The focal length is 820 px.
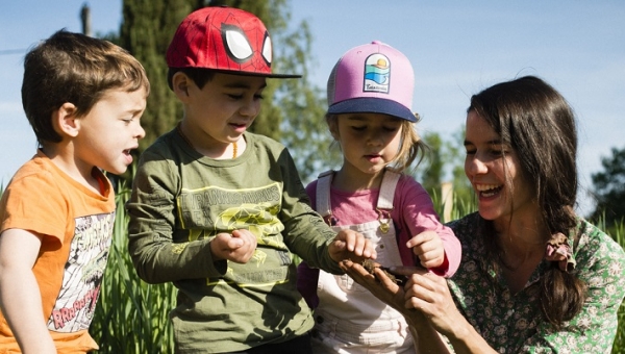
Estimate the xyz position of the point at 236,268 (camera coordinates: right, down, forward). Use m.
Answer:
(-0.21, 0.25, 2.27)

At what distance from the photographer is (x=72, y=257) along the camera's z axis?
2092 mm

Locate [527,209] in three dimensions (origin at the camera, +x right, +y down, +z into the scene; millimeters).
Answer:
(674, 103, 2582)

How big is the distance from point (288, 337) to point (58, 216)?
0.74 metres

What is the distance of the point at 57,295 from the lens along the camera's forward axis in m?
2.09

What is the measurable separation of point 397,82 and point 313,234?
0.59 m

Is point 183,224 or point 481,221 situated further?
point 481,221

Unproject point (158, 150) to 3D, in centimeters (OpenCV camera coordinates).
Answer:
(-43, -7, 229)

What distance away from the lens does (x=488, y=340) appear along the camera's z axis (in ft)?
8.54

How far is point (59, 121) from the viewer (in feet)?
6.97

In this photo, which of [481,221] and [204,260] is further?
[481,221]

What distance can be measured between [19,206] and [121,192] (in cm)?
176

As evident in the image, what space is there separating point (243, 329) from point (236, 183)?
0.40 m

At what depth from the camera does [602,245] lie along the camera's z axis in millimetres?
2504

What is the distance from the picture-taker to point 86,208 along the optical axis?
2123mm

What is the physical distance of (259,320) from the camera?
2.28 m

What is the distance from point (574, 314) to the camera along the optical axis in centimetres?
248

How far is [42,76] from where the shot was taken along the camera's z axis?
2146mm

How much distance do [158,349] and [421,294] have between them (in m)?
1.49

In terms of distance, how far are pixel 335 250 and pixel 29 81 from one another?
36.7 inches

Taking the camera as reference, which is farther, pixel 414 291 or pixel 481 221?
pixel 481 221
